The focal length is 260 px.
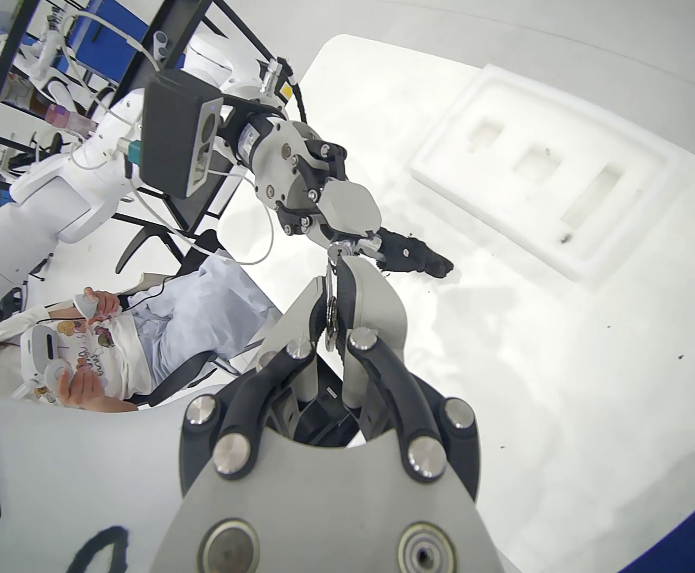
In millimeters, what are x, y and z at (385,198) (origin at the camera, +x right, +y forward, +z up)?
(90, 497, 155)

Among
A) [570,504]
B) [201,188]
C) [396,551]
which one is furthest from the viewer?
[201,188]

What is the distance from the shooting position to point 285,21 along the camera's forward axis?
150.7cm

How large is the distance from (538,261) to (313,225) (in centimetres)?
35.7

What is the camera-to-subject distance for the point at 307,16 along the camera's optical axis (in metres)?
1.43

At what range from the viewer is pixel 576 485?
319mm

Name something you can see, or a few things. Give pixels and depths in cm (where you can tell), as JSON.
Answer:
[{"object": "white foam tray", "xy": [544, 179], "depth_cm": 35.5}, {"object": "silver key", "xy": [330, 294]}]

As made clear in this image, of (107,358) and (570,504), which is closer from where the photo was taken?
(570,504)

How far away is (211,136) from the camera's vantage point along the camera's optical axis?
16.7 cm

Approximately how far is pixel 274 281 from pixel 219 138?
390 millimetres

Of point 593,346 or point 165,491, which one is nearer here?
point 165,491

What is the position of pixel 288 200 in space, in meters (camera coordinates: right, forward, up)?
(-0.044, 0.222, 0.067)

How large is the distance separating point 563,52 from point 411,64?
88.7 centimetres

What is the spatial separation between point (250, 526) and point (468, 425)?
57mm

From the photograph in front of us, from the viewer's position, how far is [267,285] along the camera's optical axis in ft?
2.00

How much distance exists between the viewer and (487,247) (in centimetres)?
40.9

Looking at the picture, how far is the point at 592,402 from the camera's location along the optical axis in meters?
0.33

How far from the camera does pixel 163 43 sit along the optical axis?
760 mm
